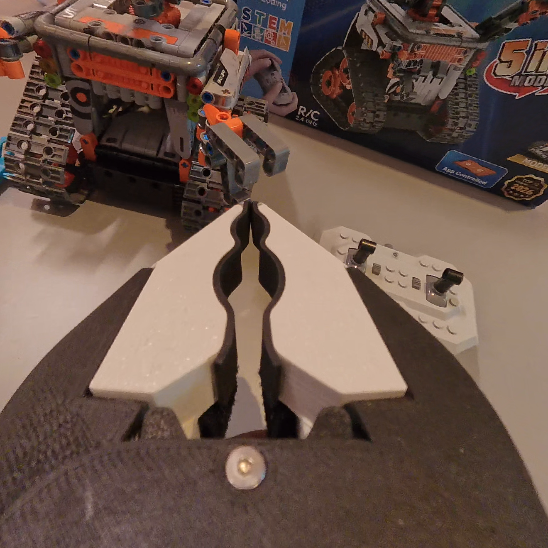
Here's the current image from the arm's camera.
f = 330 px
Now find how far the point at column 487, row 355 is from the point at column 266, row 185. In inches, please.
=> 7.7in
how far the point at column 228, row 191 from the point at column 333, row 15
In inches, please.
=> 7.2in
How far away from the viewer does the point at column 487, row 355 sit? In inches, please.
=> 9.2in
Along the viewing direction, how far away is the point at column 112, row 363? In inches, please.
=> 2.7in
